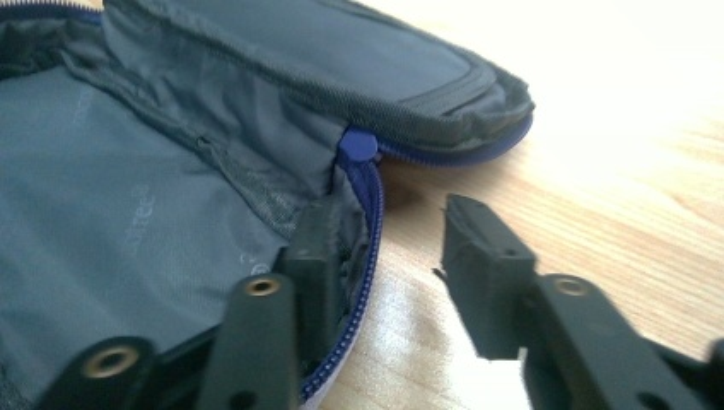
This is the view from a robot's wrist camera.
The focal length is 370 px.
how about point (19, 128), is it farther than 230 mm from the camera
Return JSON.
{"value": false}
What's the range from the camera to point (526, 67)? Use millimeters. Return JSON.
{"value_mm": 196}
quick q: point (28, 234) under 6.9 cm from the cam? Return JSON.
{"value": false}
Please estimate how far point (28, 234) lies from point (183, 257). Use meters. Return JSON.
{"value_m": 0.053}
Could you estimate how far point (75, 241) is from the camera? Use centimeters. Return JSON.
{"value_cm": 11.9}
